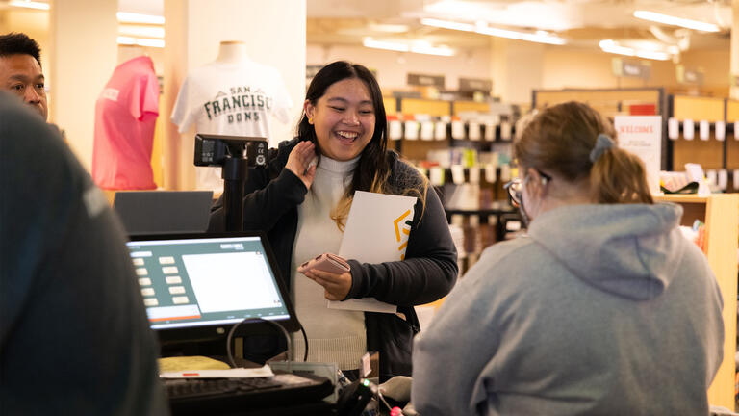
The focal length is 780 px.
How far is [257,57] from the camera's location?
467cm

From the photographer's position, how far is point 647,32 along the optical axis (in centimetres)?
1645

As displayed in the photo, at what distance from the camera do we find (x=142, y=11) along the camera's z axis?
10.1 meters

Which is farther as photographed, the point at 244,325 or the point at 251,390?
the point at 244,325

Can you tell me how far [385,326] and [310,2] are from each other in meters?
9.85

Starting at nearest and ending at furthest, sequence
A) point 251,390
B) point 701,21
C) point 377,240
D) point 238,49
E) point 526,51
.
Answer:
point 251,390, point 377,240, point 238,49, point 701,21, point 526,51

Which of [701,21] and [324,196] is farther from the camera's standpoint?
[701,21]

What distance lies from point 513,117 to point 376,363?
739 centimetres

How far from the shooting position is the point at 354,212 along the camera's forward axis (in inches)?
85.1

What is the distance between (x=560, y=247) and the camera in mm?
1449

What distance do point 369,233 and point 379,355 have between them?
1.11 ft

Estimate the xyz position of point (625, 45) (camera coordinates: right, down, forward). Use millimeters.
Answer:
(4589, -2901, 13969)

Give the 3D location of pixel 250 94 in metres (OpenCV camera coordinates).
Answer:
(-0.64, -0.61, 4.23)

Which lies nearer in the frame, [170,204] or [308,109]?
[170,204]

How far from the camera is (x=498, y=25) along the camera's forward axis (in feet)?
43.0

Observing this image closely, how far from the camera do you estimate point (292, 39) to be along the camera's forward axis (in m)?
4.79

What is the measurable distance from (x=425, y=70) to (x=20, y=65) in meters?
17.2

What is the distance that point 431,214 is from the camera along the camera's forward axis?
229cm

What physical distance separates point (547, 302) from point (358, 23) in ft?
46.7

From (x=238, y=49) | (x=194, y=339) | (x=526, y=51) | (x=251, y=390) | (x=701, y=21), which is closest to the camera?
(x=251, y=390)

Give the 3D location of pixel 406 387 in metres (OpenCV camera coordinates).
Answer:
(0.08, 0.41, 1.76)

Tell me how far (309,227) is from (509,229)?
4704 millimetres

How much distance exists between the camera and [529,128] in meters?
1.63
